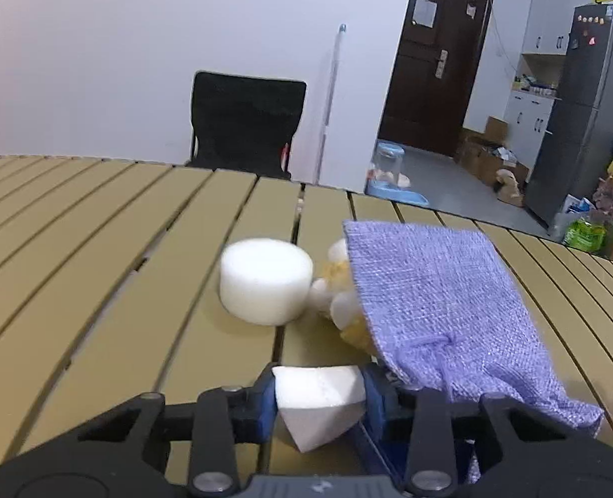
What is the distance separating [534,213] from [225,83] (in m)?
2.54

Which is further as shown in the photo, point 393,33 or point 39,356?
point 393,33

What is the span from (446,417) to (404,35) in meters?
4.00

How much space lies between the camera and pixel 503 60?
3.23 meters

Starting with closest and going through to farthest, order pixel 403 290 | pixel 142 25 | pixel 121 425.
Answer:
pixel 121 425, pixel 403 290, pixel 142 25

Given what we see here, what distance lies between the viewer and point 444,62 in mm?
3343

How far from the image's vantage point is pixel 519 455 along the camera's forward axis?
0.187 feet

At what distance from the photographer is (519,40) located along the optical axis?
3.09 m

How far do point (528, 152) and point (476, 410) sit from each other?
3675mm

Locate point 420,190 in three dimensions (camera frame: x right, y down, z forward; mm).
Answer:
(792, -420, 2510)

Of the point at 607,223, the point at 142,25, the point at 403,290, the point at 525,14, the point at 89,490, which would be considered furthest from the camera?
the point at 525,14

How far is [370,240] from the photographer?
16.4 cm

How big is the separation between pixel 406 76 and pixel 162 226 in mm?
3758

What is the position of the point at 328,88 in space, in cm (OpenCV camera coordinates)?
(8.7, -69.2, 150.6)

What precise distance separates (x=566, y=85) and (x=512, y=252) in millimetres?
2687

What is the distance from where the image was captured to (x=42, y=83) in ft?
4.83

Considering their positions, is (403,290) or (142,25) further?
(142,25)

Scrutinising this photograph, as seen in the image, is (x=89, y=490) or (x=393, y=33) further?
(x=393, y=33)

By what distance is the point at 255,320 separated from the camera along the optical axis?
0.747 feet

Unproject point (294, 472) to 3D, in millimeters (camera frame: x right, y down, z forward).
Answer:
(-6, 96, 141)

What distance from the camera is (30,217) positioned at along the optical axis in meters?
0.30

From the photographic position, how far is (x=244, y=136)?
114.2 cm

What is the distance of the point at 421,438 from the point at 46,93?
2.19 metres
